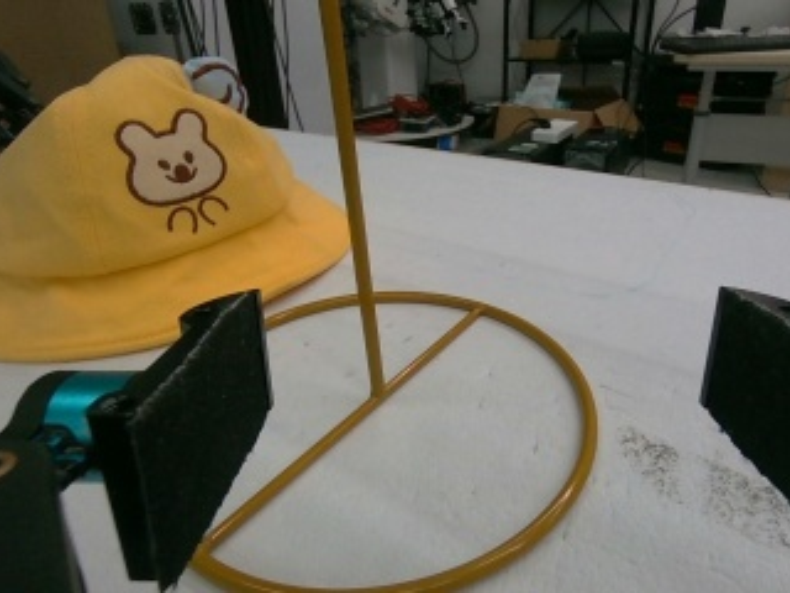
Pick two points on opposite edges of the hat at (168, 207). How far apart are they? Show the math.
Physical size ~ 15.9 cm
Opposite edges: (16, 360), (252, 124)
Size in pixels = sqrt((252 - 16)**2 + (360 - 124)**2) = 334 px
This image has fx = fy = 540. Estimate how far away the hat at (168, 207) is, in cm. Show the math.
Distance = focal length * physical size / size in pixels = 540 * 15.9 / 334 = 25.7 cm
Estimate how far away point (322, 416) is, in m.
0.196
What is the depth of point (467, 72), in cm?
293.3
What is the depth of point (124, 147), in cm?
25.3
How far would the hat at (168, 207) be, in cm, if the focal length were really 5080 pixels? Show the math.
Distance = focal length * physical size / size in pixels = 5080 * 15.9 / 334 = 241.8 cm
